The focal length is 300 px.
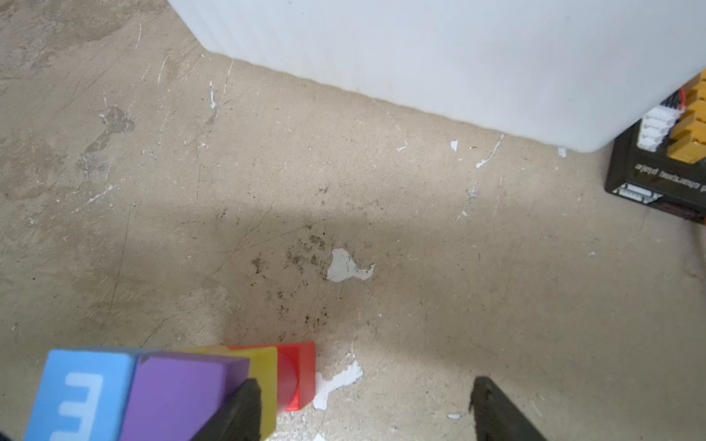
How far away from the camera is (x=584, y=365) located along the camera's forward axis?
164mm

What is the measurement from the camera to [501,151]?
206mm

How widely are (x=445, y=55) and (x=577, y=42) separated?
59mm

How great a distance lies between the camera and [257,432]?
0.302 feet

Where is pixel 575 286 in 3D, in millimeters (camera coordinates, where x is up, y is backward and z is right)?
(-37, -176, 133)

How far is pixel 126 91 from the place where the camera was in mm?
267

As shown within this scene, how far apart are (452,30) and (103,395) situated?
0.188m

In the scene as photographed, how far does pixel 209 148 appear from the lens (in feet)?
0.783

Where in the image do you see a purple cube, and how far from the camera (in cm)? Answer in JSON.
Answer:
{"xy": [177, 404], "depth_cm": 8.7}

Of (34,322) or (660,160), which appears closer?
(660,160)

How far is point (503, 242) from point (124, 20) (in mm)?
375

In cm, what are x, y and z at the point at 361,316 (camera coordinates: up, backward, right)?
(-5.6, -18.8, 0.6)

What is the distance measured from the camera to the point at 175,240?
220 millimetres

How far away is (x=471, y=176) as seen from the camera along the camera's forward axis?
0.204 metres

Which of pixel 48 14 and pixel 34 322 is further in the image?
pixel 48 14

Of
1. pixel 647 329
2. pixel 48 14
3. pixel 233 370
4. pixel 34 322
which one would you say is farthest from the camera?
pixel 48 14

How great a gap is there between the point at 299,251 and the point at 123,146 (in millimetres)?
171

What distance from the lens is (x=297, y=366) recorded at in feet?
0.515
